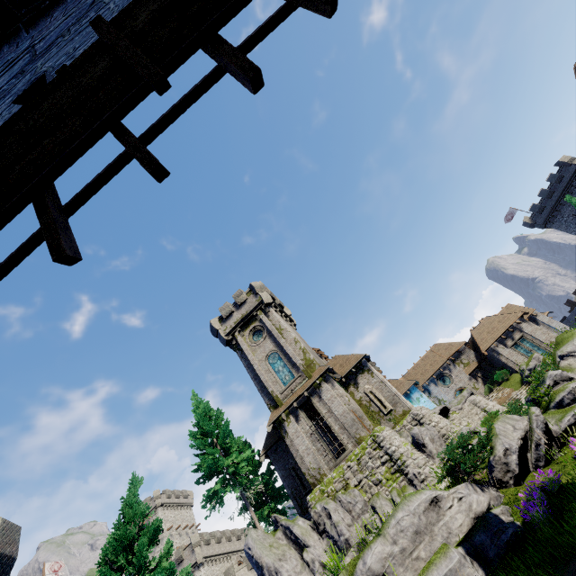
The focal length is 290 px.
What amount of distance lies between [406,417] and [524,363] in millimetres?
16786

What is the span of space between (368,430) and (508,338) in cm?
2568

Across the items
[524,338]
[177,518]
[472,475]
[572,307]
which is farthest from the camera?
[177,518]

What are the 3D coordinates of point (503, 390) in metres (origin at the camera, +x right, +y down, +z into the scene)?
(23.40, 11.09, 31.27)

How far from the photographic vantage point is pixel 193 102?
3057 mm

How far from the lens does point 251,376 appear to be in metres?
27.7

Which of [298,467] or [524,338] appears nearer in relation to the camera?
[298,467]

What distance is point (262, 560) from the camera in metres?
16.5

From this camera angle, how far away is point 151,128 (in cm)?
298

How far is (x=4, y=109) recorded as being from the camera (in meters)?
4.39

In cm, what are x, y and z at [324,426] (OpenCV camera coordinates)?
(302, 1144, 2384)

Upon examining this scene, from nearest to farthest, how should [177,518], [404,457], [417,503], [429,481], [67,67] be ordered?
1. [67,67]
2. [417,503]
3. [429,481]
4. [404,457]
5. [177,518]

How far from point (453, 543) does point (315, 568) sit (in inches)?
434

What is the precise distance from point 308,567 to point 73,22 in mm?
22519

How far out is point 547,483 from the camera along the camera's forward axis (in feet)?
28.5

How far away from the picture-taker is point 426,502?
8.91 meters

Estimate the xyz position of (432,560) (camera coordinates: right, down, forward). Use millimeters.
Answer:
(3809, 7178, 7594)

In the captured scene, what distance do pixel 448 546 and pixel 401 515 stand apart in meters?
1.32

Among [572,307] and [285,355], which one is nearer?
[285,355]

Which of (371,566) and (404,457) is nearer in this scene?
(371,566)

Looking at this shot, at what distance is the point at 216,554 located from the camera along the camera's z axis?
161ft

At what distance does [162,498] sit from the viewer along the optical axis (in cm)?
6256

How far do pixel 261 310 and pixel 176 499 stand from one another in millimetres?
60908
